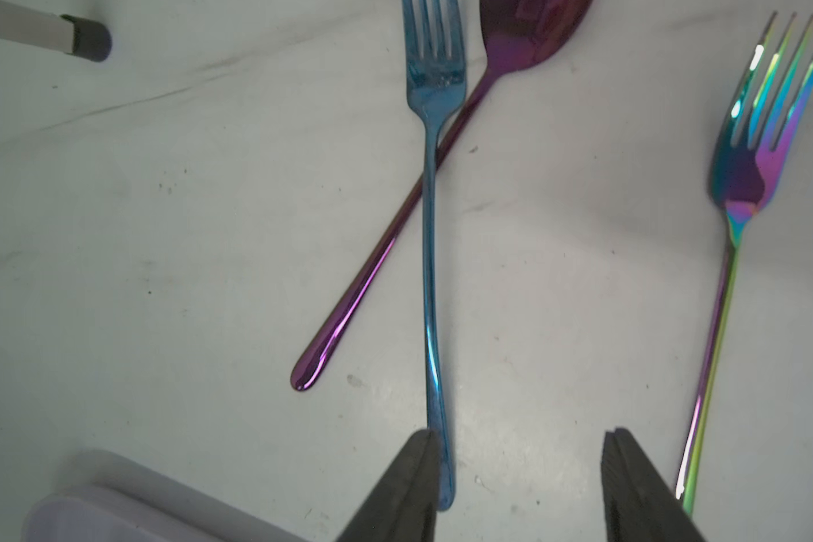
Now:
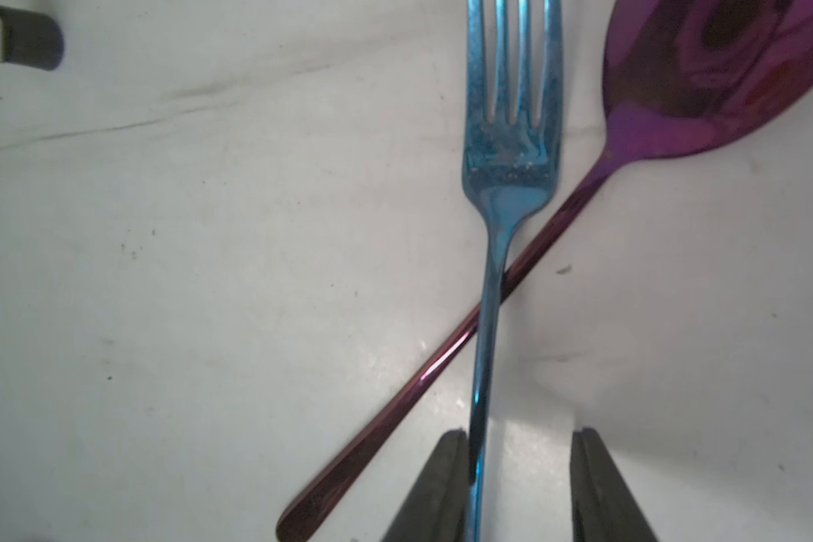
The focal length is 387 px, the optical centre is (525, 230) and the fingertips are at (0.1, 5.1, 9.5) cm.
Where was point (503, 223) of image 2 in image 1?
[434, 121]
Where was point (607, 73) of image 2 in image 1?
[483, 24]
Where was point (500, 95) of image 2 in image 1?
[426, 43]
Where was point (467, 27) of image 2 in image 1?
[402, 2]
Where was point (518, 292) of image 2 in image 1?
[445, 164]
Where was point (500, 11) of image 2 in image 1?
out of view
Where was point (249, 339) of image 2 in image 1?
[263, 238]
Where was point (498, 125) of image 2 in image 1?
[426, 62]
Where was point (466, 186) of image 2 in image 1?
[410, 102]
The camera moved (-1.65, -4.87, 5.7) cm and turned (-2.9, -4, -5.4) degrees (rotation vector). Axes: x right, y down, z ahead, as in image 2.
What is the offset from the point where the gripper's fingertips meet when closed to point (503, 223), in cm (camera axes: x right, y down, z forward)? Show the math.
Same point in image 1: (434, 121)
Lens distortion: small, but non-square pixels can throw off triangulation
Depth by eye ≈ 9.0 cm
Right of the camera = (x − centre x) × depth / focal length = (503 − 525) × 9.0 / 387 = -0.5 cm
Down from the camera = (y − centre y) × depth / focal length = (223 − 230) × 9.0 / 387 = -0.2 cm
From the fingertips = (right, down, depth) − fingertips = (-0.5, -0.2, 9.0) − (0.1, 5.1, 9.5) = (-0.6, -5.3, -0.5) cm
Would closing now pinch that exact spot? no
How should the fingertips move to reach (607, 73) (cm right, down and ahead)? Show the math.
Same point in image 1: (483, 24)
Lens distortion: small, but non-square pixels can throw off triangulation
Depth by eye ≈ 8.0 cm
Right of the camera ≈ 1.7 cm
Down from the camera ≈ -3.0 cm
From the fingertips = (right, down, depth) − fingertips = (1.7, -3.0, 8.0) − (0.1, 5.1, 9.5) = (1.6, -8.1, -1.5) cm
Would closing now pinch that exact spot? no
